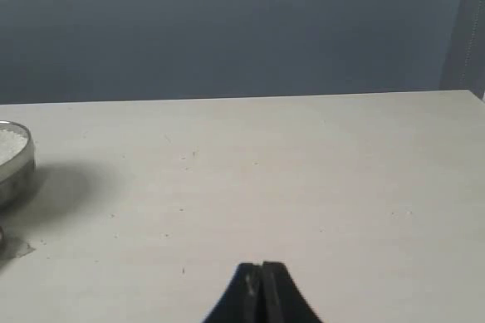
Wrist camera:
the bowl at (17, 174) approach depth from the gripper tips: 28.8cm
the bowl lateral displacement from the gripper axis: left 24.1cm
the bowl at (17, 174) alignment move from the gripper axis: left 24.1cm and down 6.4cm
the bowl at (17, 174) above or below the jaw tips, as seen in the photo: above
